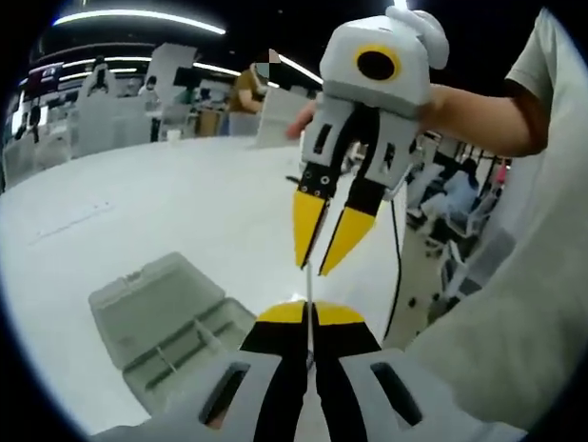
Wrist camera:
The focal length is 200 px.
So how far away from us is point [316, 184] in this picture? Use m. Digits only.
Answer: 0.13
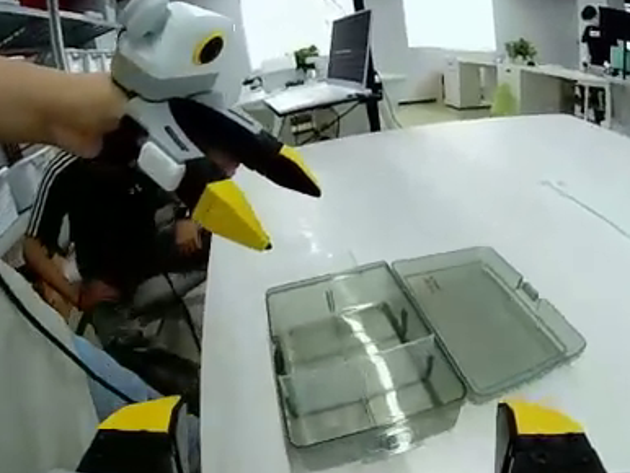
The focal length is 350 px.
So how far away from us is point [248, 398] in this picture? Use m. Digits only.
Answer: 0.26
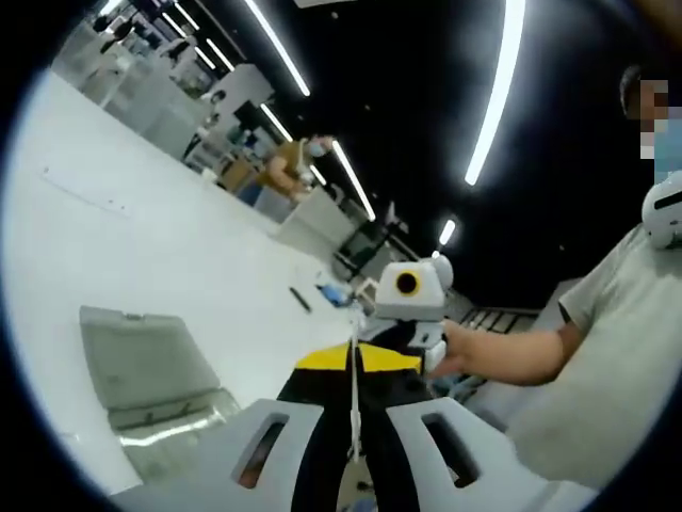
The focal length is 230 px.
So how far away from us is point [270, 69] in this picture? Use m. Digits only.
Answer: 3.51
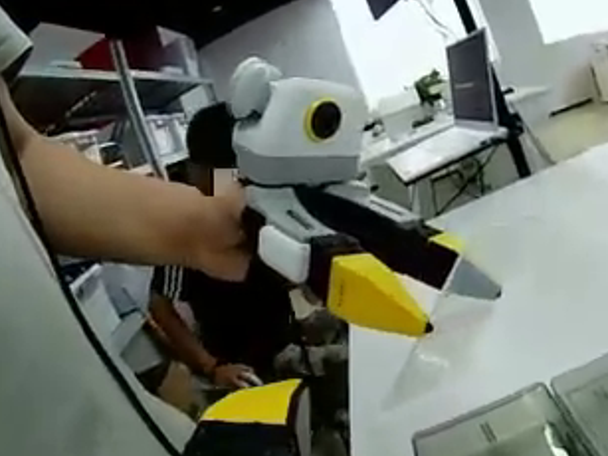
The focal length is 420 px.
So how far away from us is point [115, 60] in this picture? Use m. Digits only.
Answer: 2.11
